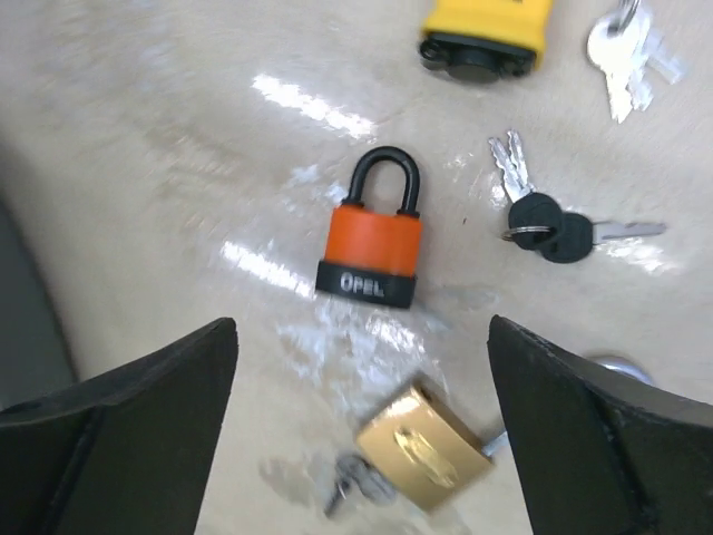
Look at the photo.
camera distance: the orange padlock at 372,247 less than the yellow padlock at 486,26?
no

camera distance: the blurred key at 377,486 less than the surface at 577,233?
no

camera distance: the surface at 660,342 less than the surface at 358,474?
yes

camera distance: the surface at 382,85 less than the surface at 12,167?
yes

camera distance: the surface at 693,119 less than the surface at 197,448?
no

